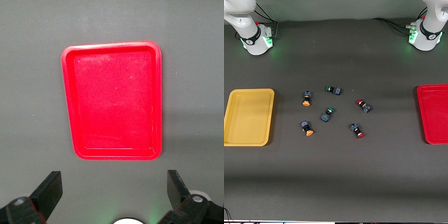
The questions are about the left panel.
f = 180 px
Q: Camera-to-red tray at pixel (113, 100) range? Round it. Spell it out.
A: Fifty-two centimetres.
Q: I'm aiming for the red tray at pixel (113, 100): left or right from here?
A: Left.
